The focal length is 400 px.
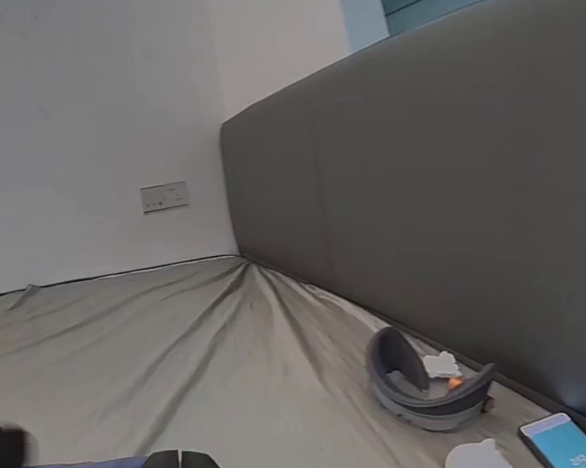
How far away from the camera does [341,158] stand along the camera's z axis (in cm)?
78.3

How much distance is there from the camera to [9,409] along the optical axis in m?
0.470

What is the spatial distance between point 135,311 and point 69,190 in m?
0.655

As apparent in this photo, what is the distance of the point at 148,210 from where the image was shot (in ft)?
4.641

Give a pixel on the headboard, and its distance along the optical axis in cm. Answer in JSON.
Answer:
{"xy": [496, 196], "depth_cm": 47.8}

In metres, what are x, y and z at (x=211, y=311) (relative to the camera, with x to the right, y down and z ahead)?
(-0.179, 0.172, 0.878)

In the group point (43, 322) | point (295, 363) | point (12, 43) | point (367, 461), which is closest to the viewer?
point (367, 461)

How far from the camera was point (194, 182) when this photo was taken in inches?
58.15

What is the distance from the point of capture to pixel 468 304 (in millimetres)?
545

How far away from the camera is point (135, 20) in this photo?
132.6 centimetres

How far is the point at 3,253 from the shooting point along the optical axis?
1182mm

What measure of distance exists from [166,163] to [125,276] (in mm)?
443

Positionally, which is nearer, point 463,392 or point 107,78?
point 463,392

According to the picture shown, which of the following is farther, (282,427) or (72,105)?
(72,105)

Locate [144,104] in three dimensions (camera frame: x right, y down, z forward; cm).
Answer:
(-51.9, -48.8, 137.2)

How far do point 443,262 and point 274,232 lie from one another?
636 mm

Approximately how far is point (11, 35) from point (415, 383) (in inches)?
63.46

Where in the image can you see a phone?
(577, 466)

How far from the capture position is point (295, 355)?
0.644 meters
